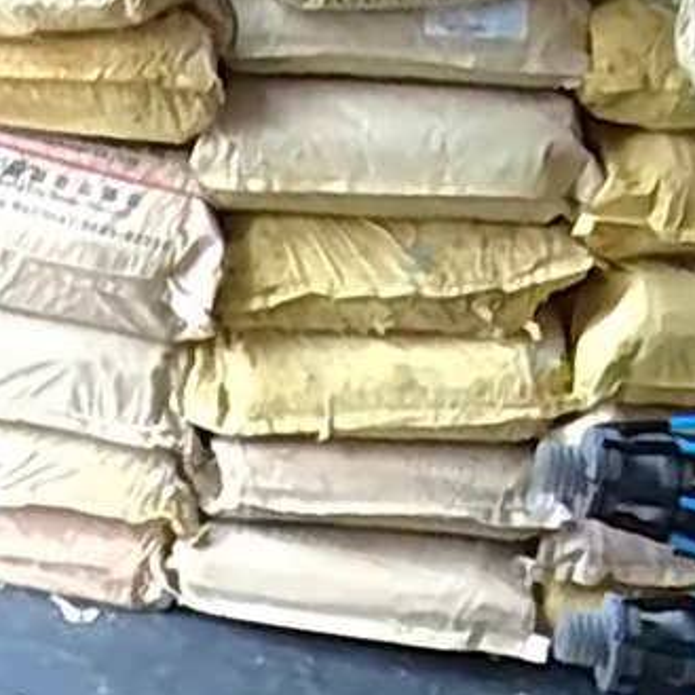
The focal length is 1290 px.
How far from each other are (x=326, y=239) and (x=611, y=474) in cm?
103.9

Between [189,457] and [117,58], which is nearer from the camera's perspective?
[117,58]

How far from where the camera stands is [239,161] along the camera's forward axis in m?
1.290

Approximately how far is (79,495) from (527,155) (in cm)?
62.0

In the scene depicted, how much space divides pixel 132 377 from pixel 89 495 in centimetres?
14.9

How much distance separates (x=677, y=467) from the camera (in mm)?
336

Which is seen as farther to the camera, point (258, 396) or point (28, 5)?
point (258, 396)

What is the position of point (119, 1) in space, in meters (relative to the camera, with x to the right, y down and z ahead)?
(-0.219, -0.332, 1.204)

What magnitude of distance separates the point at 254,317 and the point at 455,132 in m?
0.291

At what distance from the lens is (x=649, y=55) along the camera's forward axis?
4.193 ft

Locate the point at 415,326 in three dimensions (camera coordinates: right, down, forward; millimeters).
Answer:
(71, -23, 1380)

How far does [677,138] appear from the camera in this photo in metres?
1.308

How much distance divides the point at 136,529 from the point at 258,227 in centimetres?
38.0

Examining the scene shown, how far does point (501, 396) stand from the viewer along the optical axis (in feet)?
4.564

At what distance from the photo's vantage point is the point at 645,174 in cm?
130.3

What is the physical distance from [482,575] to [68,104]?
0.683 metres

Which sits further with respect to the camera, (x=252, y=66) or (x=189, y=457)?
(x=189, y=457)

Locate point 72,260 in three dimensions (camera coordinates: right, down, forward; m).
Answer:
(-0.283, -0.089, 1.314)

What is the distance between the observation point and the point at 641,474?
13.32 inches

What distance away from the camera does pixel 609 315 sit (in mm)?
1383

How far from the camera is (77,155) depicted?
131.3 centimetres
